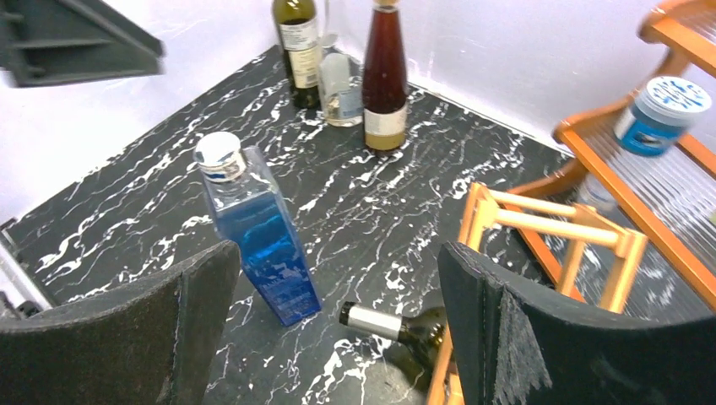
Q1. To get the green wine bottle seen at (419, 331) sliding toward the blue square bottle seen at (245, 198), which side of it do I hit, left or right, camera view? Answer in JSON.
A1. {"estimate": "right"}

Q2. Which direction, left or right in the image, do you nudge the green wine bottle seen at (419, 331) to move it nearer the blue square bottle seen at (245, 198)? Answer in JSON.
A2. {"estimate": "left"}

